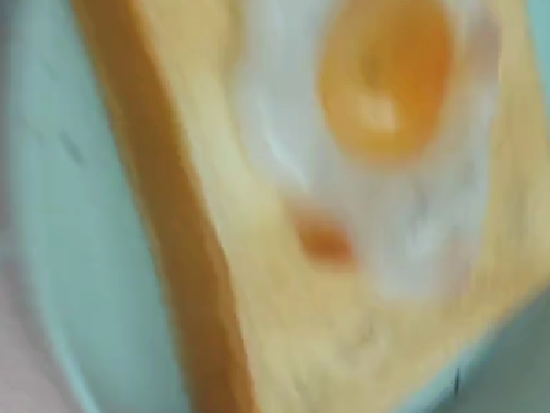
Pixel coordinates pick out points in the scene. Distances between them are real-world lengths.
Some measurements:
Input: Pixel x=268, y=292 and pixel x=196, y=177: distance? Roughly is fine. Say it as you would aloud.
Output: One inch.
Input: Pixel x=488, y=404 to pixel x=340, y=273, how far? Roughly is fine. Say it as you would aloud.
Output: Three inches.
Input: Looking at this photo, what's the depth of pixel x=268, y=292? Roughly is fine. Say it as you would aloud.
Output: Nine inches.
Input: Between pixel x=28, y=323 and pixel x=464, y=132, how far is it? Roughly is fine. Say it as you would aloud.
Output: Four inches.
